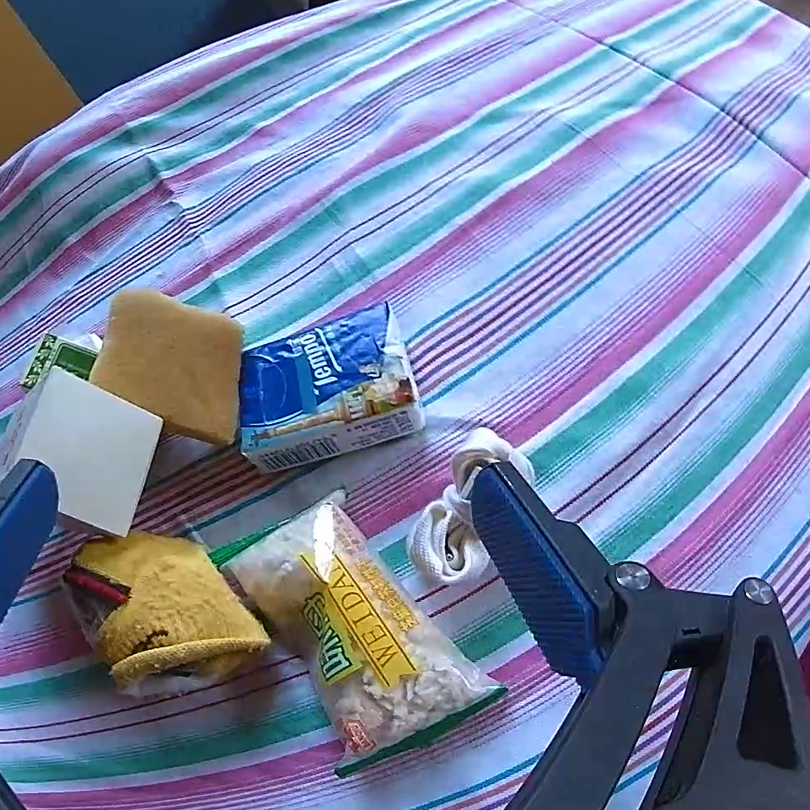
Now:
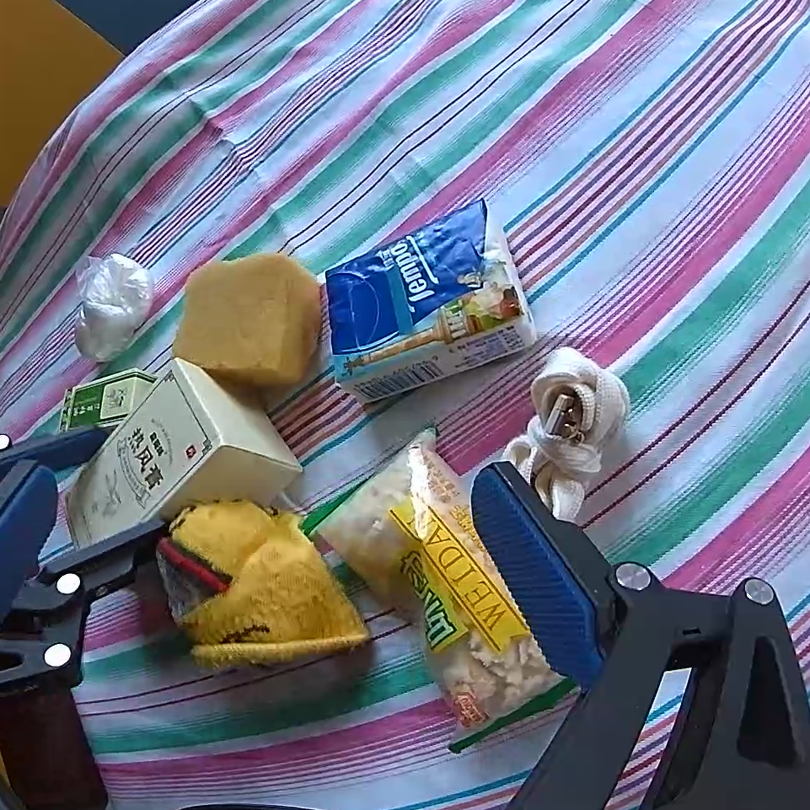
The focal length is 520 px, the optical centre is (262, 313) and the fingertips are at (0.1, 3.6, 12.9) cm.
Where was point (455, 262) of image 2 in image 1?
[357, 354]
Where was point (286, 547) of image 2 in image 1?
[182, 560]
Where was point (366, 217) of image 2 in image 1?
[303, 297]
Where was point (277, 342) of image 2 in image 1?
[217, 390]
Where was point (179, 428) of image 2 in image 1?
[103, 455]
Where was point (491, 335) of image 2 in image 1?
[386, 418]
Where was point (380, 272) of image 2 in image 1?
[289, 358]
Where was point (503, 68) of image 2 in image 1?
[449, 178]
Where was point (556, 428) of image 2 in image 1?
[471, 494]
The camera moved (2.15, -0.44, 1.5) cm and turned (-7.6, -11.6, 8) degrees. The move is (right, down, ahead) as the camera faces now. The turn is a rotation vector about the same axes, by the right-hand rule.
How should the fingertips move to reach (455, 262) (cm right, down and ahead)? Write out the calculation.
Same point in image 1: (357, 354)
Lens distortion: too large to triangulate
Depth ≈ 17.1 cm
Right of the camera ≈ 6.7 cm
Down from the camera ≈ -1.8 cm
Offset = (right, down, depth) - fingertips = (6.7, -1.8, 17.1) - (0.1, 3.6, 12.9) = (6.6, -5.4, 4.2) cm
Between the fingers? no
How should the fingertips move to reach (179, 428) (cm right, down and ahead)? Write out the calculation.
Same point in image 1: (103, 455)
Lens distortion: too large to triangulate
Depth ≈ 18.8 cm
Right of the camera ≈ -3.1 cm
Down from the camera ≈ 4.3 cm
Offset = (right, down, depth) - fingertips = (-3.1, 4.3, 18.8) - (0.1, 3.6, 12.9) = (-3.2, 0.7, 5.9) cm
Between the fingers? no
